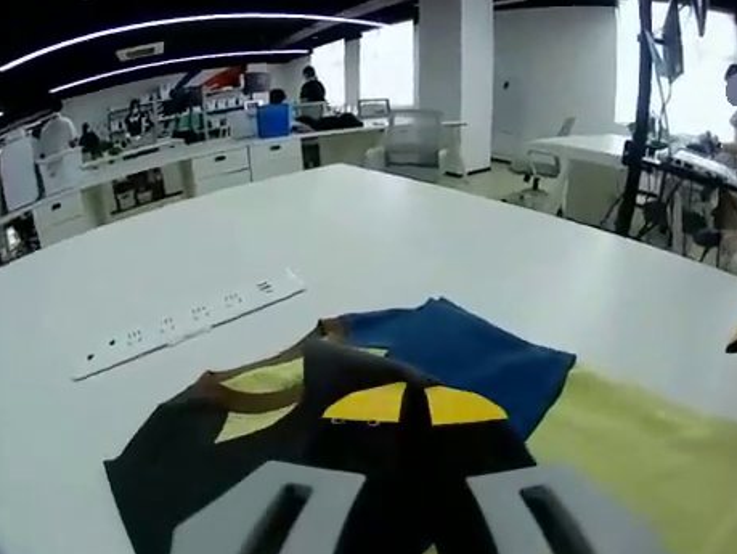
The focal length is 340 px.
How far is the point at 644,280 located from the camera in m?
0.327

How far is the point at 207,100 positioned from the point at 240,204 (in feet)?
18.438

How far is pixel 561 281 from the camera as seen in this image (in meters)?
0.351

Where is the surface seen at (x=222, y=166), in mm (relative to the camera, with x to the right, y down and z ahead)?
(-959, -680, 1957)

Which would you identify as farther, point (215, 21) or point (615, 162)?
point (215, 21)

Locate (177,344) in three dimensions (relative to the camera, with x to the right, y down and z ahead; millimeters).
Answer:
(-190, 70, 292)

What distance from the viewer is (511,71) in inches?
158.52

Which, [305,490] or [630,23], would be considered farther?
[630,23]

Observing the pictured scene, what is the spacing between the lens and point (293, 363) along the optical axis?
268 mm

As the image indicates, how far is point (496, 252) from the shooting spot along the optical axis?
1.412 ft

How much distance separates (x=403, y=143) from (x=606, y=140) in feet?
5.607

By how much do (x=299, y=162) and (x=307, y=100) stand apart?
7.883ft

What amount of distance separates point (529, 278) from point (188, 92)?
6.119 meters

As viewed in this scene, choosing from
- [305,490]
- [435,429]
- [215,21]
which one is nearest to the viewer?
[305,490]

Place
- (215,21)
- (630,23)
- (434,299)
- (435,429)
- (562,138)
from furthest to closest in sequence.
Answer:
1. (215,21)
2. (630,23)
3. (562,138)
4. (434,299)
5. (435,429)

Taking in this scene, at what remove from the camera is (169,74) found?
15.895 ft

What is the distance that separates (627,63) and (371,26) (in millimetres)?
4424

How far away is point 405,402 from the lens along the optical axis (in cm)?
10.4

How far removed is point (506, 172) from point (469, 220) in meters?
4.258

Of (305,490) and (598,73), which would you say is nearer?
(305,490)

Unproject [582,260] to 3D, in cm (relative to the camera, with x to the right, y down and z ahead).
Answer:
(28.4, -1.6, 38.9)

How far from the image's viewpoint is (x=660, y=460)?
5.31 inches

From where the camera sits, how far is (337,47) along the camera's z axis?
5539mm
